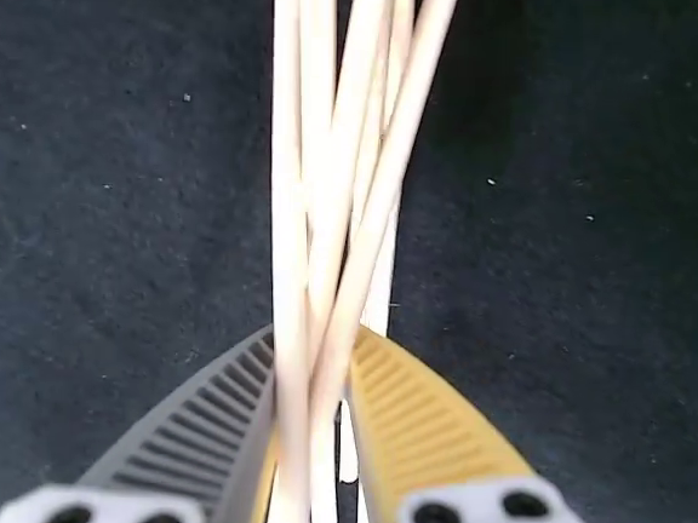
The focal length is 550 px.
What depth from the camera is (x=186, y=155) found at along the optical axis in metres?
0.144

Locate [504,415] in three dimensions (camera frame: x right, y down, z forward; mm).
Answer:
(45, 44, 161)

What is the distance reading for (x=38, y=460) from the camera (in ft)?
0.635

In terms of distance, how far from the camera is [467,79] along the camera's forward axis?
129 mm

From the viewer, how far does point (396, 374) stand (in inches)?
4.25

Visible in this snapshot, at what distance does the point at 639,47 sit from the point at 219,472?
0.121 metres

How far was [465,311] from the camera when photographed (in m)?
0.150

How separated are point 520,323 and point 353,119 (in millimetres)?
78

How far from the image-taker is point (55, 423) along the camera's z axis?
18.6cm

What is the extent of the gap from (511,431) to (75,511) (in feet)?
0.408

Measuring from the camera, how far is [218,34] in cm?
13.2

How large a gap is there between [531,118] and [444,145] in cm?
2.1

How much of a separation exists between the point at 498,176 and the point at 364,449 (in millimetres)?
75

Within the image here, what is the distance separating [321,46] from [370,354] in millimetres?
62

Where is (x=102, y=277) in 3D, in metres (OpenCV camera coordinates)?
(-0.073, 0.005, 0.163)

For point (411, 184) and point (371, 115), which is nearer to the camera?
point (371, 115)

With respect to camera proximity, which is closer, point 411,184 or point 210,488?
point 210,488

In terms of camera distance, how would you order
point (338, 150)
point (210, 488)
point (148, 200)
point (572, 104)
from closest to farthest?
point (210, 488)
point (338, 150)
point (572, 104)
point (148, 200)

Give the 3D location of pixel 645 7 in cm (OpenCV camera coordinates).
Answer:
(6.4, -5.5, 11.9)

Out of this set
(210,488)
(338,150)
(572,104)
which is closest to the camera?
(210,488)

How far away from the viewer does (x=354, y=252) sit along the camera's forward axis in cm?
11.1

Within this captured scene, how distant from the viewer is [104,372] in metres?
0.176

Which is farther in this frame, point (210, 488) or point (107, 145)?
point (107, 145)
